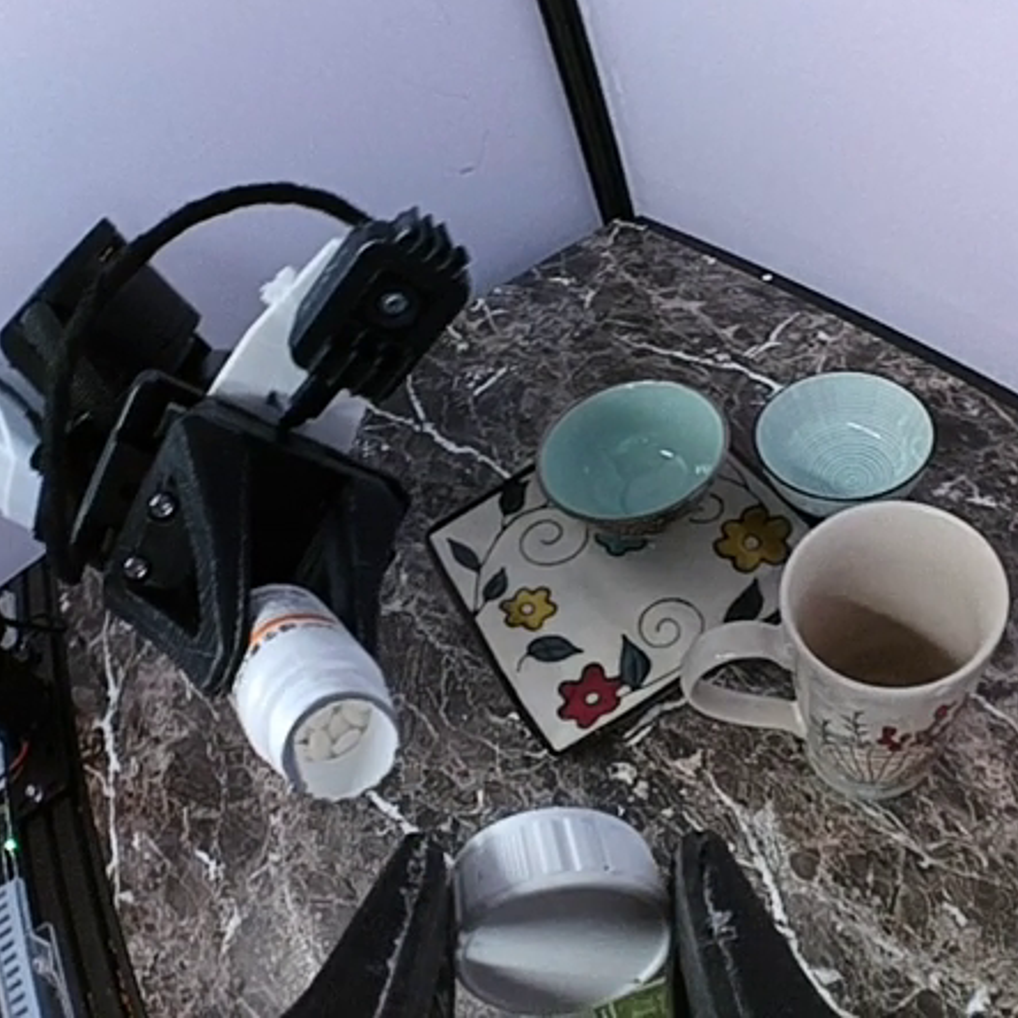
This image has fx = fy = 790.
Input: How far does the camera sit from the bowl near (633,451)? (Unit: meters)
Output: Around 0.516 m
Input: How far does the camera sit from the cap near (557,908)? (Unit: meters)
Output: Around 0.084 m
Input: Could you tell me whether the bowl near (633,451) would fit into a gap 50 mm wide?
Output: No
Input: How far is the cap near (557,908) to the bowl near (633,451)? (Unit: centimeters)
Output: Around 44.0 cm
